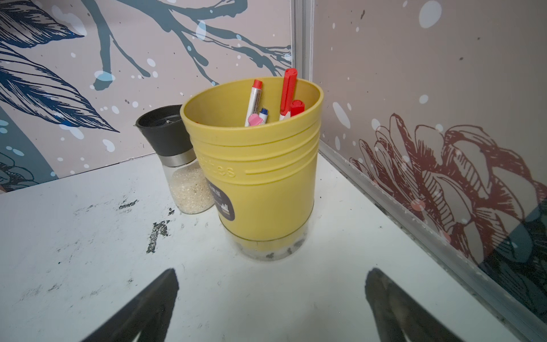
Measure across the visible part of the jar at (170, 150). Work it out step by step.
True size ≈ 13.4 cm
Opposite edges: (156, 109), (192, 213)
Apparent size = √((192 − 156)² + (213 − 109)²) = 110 px
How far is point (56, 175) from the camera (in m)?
0.405
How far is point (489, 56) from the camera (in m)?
0.174
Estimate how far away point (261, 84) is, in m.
0.200
